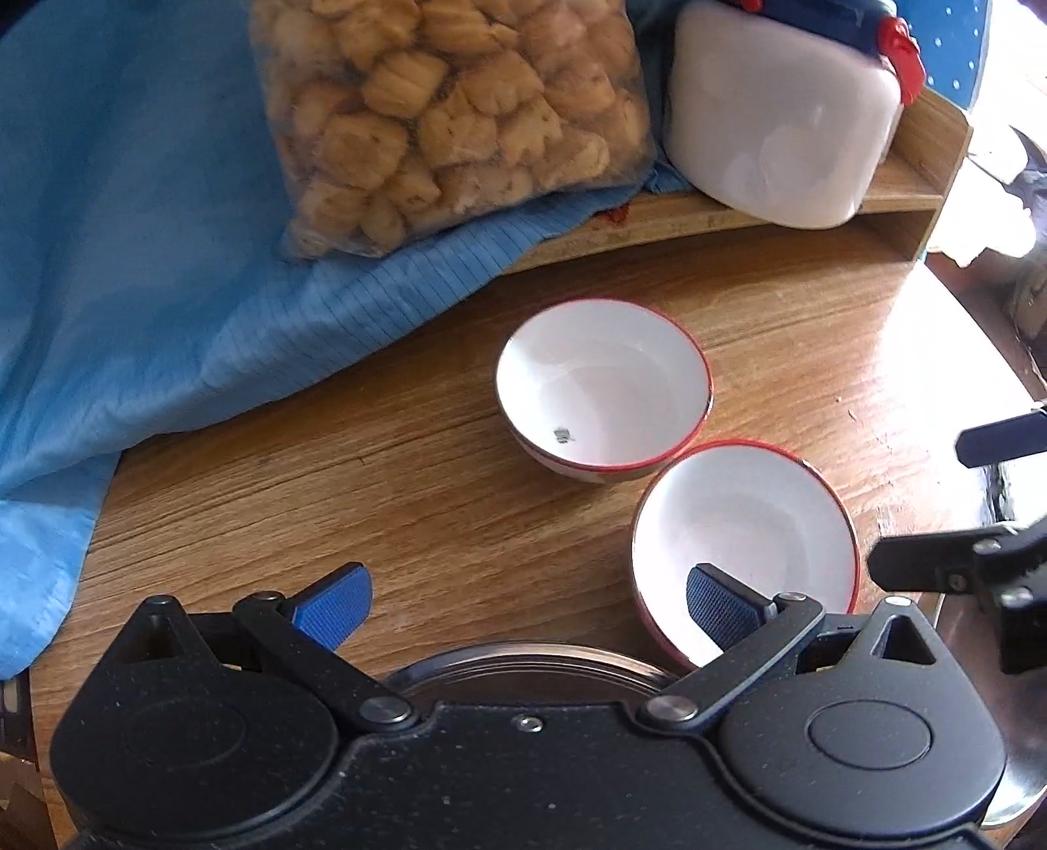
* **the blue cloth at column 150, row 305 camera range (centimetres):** 18.5
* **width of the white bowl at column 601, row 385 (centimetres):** 8.7
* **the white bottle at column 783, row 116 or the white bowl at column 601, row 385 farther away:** white bowl
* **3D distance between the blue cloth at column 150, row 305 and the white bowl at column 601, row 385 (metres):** 0.232
